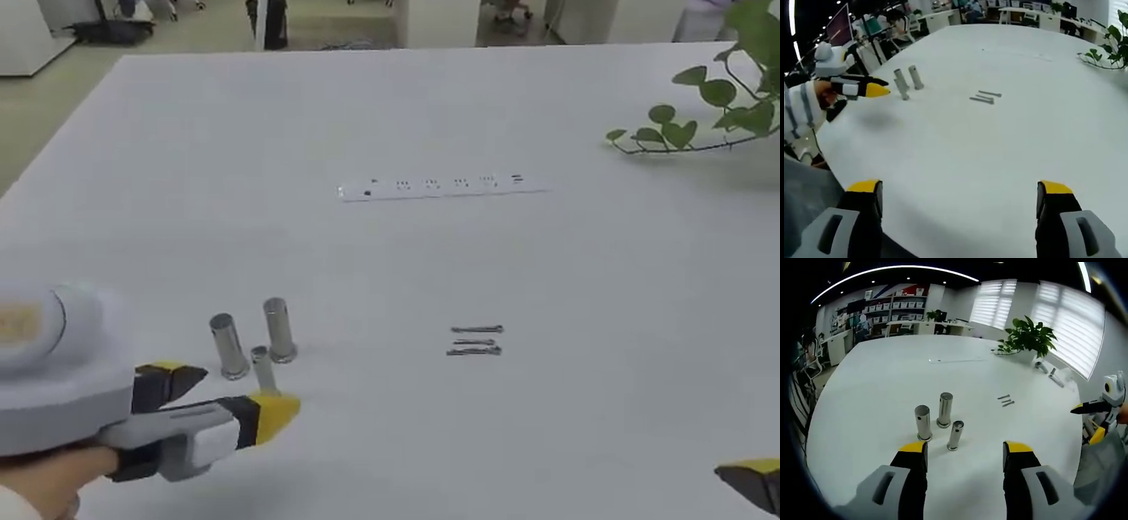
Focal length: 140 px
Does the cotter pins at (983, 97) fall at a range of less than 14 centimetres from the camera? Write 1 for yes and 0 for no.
0

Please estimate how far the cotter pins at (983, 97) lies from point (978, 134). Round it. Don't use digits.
ten centimetres

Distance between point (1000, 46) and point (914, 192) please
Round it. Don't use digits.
fifty-five centimetres

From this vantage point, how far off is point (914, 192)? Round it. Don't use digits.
nineteen centimetres

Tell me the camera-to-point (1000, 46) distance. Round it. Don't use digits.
forty-seven centimetres

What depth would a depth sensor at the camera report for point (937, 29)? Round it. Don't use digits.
two hundred eighty-three centimetres

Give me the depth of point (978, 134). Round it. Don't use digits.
twenty-three centimetres

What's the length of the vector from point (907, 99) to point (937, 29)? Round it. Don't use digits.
three hundred forty-three centimetres

